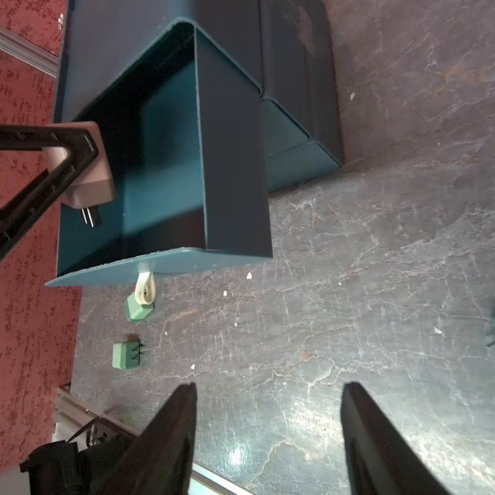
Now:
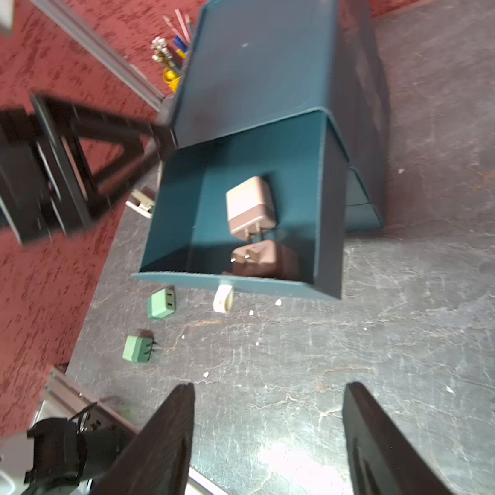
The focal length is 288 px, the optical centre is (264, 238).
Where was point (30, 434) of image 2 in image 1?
[23, 467]
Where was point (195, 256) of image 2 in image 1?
[129, 246]
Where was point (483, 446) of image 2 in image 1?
[482, 385]
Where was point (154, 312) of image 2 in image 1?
[132, 314]
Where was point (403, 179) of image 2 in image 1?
[355, 104]
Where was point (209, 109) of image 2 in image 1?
[89, 71]
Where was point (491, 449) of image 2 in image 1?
[492, 387]
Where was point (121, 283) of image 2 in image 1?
[102, 291]
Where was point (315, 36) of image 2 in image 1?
out of view
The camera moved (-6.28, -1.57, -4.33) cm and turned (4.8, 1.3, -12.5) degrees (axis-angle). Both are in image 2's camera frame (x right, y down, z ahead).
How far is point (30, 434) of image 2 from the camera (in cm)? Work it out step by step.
Match in image 1: (23, 467)
Lens distortion: small, but non-square pixels can throw off triangulation
Depth ≈ 37.9 cm
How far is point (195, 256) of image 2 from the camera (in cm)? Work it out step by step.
Match in image 1: (129, 246)
Lens distortion: small
Corrected for the turn = (129, 246) rotated by (-4.8, -1.3, 12.5) degrees = (120, 240)
Shift in x = 120 - 195 = -75 px
Pixels from centre = 120 - 264 = -144 px
Depth = (focal length * move right - pixels from centre * move ahead) / shift = (288 * (-6.28) - (-144) * (-4.33)) / (-75) = (-1808.64 - 623.52) / (-75) = -2432.16 / (-75) = 32.4 cm
